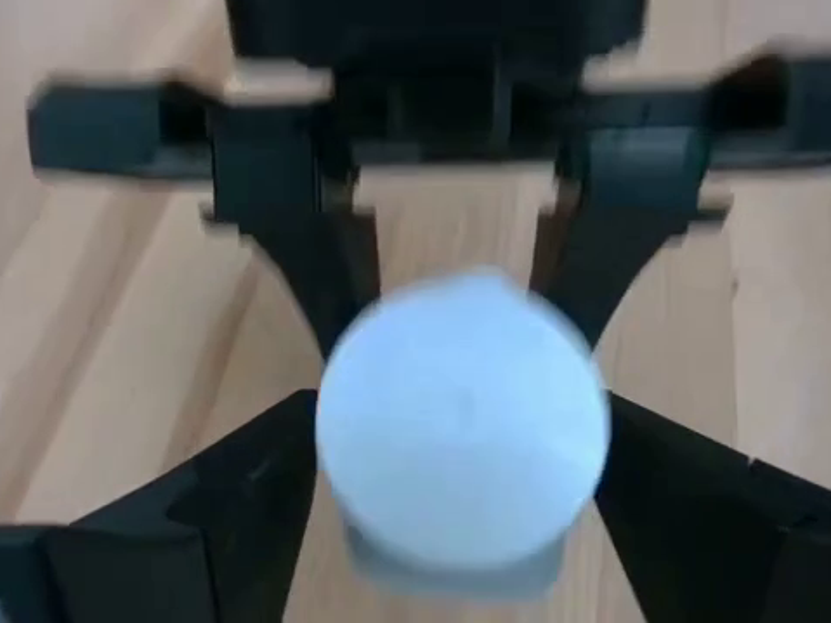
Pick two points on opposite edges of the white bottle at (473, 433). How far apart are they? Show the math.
Physical size ~ 3.8 cm
Edges: (316, 433), (608, 433)
Size in the image = 608 - 316 = 292 px
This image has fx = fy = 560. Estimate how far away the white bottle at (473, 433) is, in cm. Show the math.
Depth = focal length * physical size / size in the image = 560 * 3.8 / 292 = 7.3 cm
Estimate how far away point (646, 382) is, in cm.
21.0
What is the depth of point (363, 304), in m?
0.137
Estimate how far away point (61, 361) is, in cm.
20.0
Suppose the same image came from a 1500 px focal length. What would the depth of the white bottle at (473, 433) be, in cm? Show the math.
Depth = focal length * physical size / size in the image = 1500 * 3.8 / 292 = 19.5 cm
